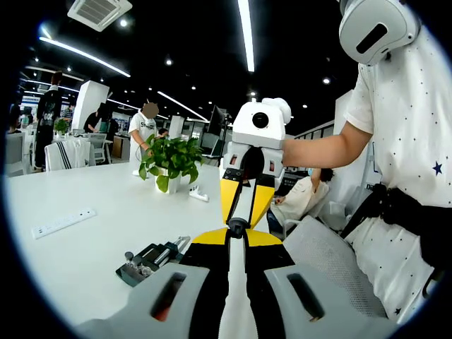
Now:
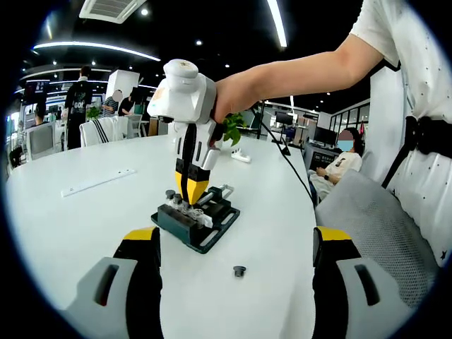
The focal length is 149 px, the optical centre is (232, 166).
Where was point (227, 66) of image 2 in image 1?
[193, 88]
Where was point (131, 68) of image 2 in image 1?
[102, 81]
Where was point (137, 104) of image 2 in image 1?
[103, 121]
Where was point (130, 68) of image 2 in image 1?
[101, 80]
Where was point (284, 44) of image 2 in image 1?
[251, 69]
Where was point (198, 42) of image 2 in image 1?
[169, 62]
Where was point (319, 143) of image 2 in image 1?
hidden
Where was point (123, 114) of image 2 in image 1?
[89, 130]
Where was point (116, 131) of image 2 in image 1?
[79, 157]
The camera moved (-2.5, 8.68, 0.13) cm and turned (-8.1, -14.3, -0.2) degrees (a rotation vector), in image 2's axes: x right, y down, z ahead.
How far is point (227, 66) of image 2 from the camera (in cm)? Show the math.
Same point in image 1: (193, 88)
Lens distortion: too large to triangulate
Estimated depth ≈ 363.6 cm
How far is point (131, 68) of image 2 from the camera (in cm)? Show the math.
Same point in image 1: (102, 81)
Lens distortion: too large to triangulate
Estimated depth ≈ 343.6 cm
